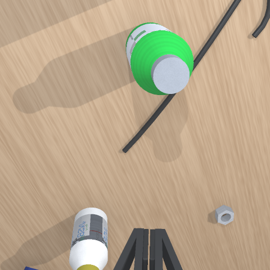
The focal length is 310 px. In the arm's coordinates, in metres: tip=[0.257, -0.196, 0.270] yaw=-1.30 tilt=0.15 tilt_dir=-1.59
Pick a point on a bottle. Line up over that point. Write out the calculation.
Bottle: at (158, 59)
Going straight down, the gripper lands at: (123, 87)
Gap right in the picture ≈ 0.024 m
Gap up in the picture ≈ 0.060 m
Picture right, in the arm's axes = (cos(yaw), sin(yaw)) = (cos(-1.30), sin(-1.30)) = (0.267, -0.964)
Picture up, in the arm's axes = (-sin(yaw), cos(yaw)) = (0.964, 0.267)
Move = gap right × picture right + gap up × picture up = 0.024 × (0.267, -0.964) + 0.060 × (0.964, 0.267) = (0.064, -0.007) m
Target = tip + move = (0.257, -0.196) + (0.064, -0.007) = (0.321, -0.203) m
Distance to move = √(0.064² + (-0.007)²) = 0.064 m
Lined up already (within 0.02 m)? 0.064 ≥ 0.02, so no
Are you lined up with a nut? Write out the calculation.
Nut: at (225, 218)
Going straight down, the gripper lands at: (123, 87)
Gap right in the picture ≈ 0.161 m
Gap up in the picture ≈ -0.216 m
Picture right, in the arm's axes = (cos(yaw), sin(yaw)) = (cos(-1.30), sin(-1.30)) = (0.267, -0.964)
Picture up, in the arm's axes = (-sin(yaw), cos(yaw)) = (0.964, 0.267)
Move = gap right × picture right + gap up × picture up = 0.161 × (0.267, -0.964) + (-0.216) × (0.964, 0.267) = (-0.165, -0.213) m
Target = tip + move = (0.257, -0.196) + (-0.165, -0.213) = (0.092, -0.409) m
Distance to move = √((-0.165)² + (-0.213)²) = 0.269 m
Lined up (within 0.02 m)? 0.269 ≥ 0.02, so no
